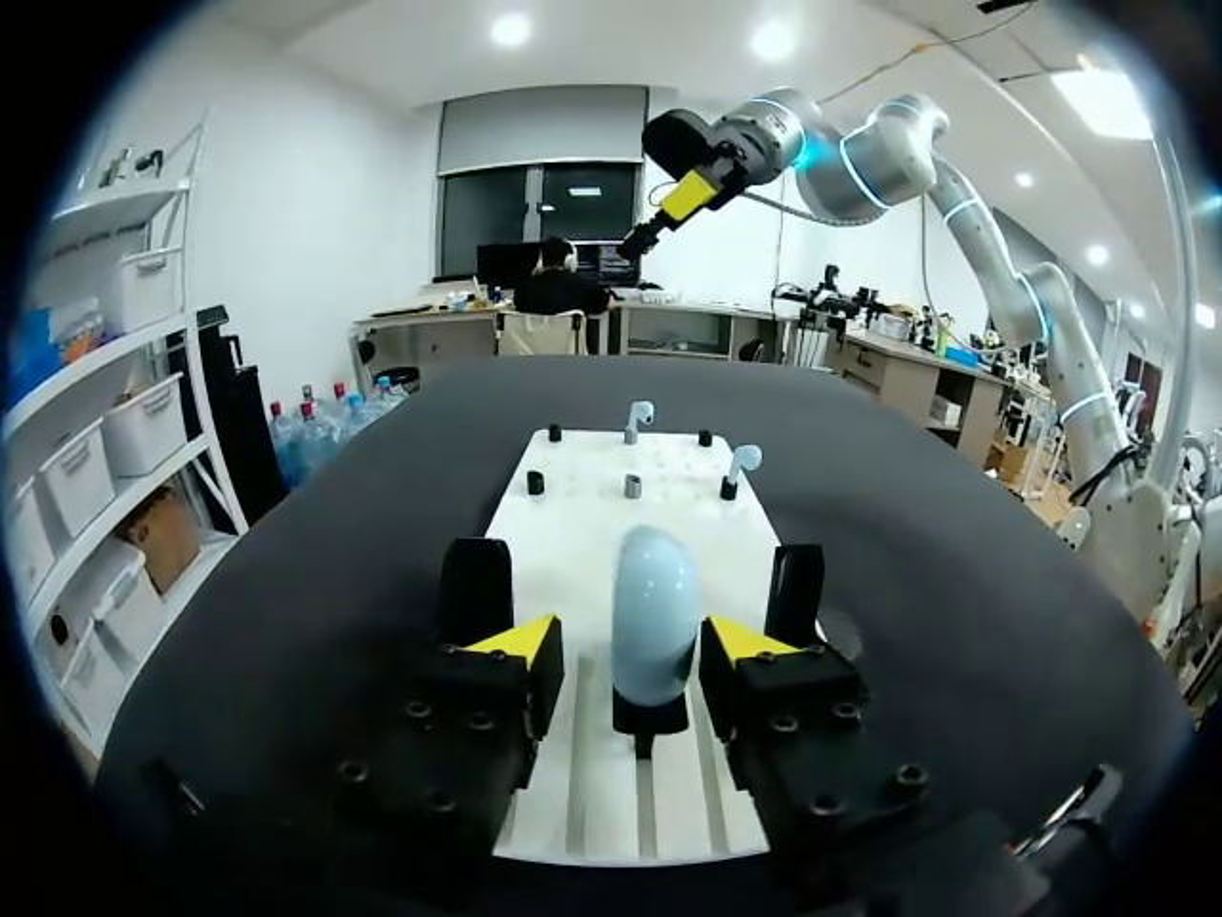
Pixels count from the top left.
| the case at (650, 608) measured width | 22 mm |
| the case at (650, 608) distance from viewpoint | 89 mm |
